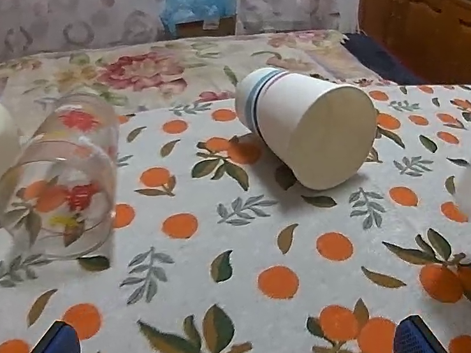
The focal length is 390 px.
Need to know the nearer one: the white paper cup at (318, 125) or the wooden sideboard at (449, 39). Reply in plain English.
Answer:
The white paper cup at (318, 125) and the wooden sideboard at (449, 39) differ in depth, and the closer of them is the white paper cup.
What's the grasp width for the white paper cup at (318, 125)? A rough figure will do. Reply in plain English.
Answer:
For the white paper cup at (318, 125), the width is 6 cm.
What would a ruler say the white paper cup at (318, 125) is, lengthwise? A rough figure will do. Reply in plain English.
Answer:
The overall length of the white paper cup at (318, 125) works out to 10 cm.
